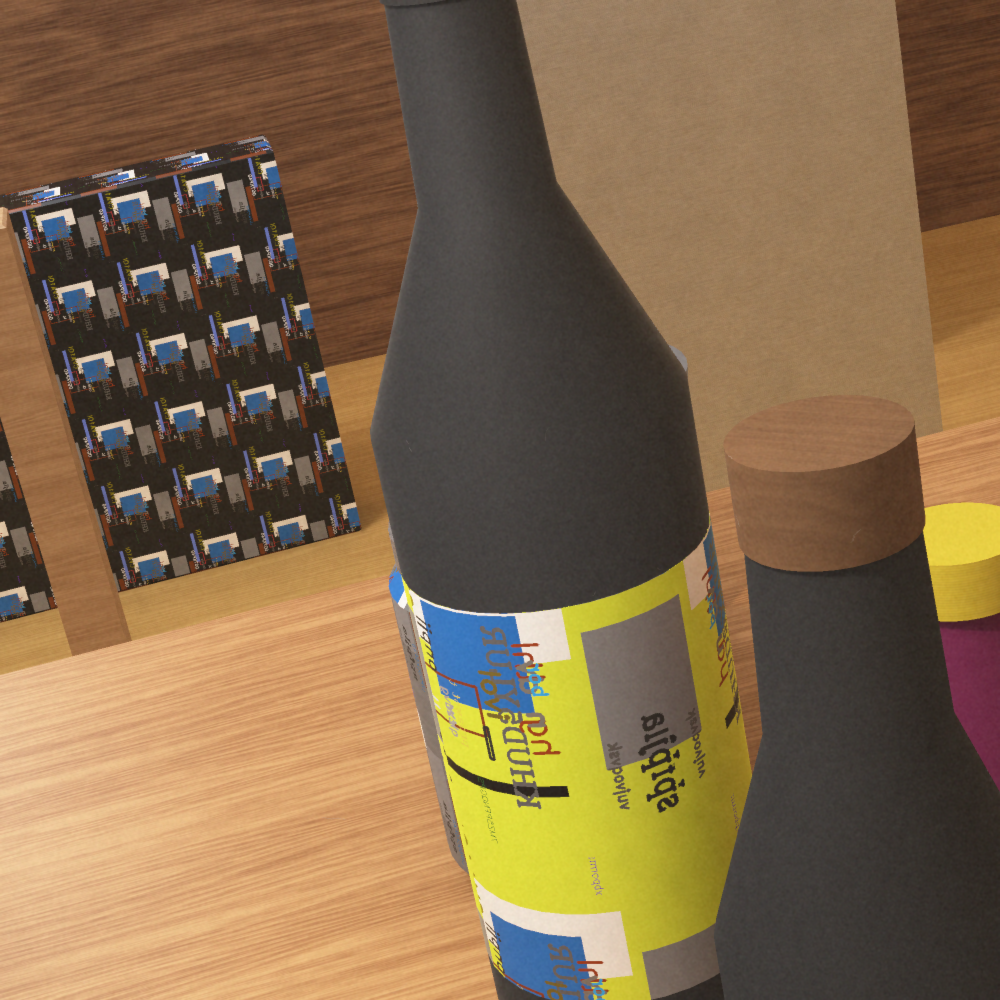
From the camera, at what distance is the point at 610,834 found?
49.8 centimetres

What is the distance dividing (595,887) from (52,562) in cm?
210.8

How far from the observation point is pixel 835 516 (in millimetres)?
321

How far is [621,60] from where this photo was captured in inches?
81.56

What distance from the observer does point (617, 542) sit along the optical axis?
47.2 centimetres

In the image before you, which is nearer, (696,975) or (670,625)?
(670,625)

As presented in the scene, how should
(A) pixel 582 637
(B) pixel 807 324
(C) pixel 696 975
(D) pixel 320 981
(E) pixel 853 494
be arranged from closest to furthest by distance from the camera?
(E) pixel 853 494
(A) pixel 582 637
(C) pixel 696 975
(D) pixel 320 981
(B) pixel 807 324

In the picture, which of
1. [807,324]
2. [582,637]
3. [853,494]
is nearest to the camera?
[853,494]

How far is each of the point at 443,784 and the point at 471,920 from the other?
0.042m

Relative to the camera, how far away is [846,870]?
34.0 centimetres

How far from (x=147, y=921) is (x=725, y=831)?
23.2 cm

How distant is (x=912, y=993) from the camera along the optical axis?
0.340 m

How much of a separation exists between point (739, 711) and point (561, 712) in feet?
0.187

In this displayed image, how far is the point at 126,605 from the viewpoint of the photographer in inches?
124.13

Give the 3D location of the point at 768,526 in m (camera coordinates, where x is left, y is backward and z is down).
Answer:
(-0.042, -0.326, 0.004)

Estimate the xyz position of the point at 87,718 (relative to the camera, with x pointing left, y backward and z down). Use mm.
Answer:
(158, -803, 84)

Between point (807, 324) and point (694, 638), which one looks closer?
point (694, 638)

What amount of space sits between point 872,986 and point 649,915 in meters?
0.171

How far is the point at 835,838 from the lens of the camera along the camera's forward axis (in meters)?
0.340

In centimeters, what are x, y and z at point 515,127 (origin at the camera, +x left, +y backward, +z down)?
(-0.3, -45.7, -8.1)

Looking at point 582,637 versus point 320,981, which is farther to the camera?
point 320,981

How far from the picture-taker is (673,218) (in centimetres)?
214.1
